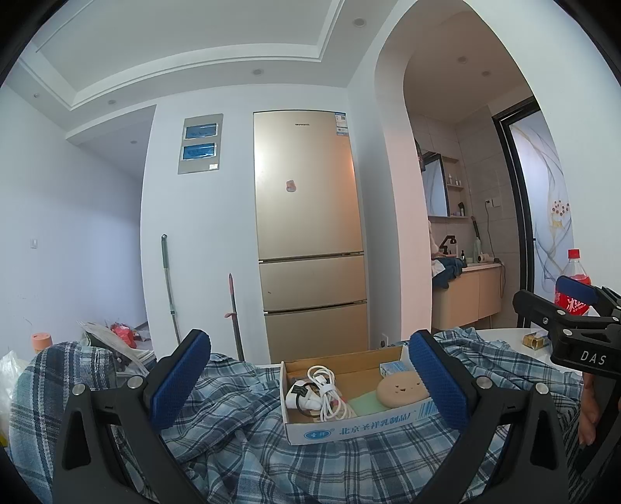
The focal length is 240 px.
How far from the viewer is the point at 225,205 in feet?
5.13

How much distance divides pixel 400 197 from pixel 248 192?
101.5cm

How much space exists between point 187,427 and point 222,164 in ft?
5.52

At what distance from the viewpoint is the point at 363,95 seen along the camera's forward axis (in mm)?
1460

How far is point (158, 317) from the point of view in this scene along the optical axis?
147.3 centimetres

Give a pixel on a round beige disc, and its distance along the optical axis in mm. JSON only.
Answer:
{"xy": [402, 390], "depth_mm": 281}

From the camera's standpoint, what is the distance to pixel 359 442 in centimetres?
22.4

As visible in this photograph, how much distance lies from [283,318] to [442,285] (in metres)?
1.01

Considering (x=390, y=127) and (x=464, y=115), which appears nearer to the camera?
(x=390, y=127)

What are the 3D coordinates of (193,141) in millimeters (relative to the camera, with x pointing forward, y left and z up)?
(1505, 901, 922)

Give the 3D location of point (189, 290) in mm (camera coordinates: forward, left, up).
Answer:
(1521, 850, -204)

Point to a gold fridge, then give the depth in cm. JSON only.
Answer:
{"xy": [311, 233], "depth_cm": 114.8}

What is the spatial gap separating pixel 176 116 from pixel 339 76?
140.1cm

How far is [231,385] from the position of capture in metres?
0.35

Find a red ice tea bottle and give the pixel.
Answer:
(570, 305)

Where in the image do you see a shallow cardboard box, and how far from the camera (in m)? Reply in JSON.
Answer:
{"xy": [351, 427], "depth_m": 0.233}

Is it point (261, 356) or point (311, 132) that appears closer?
point (311, 132)

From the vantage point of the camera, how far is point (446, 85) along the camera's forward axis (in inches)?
52.87

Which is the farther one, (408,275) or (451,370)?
(408,275)

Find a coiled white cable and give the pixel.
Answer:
(324, 396)

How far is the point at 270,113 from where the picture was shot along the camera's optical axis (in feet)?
3.63

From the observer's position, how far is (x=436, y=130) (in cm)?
187.4
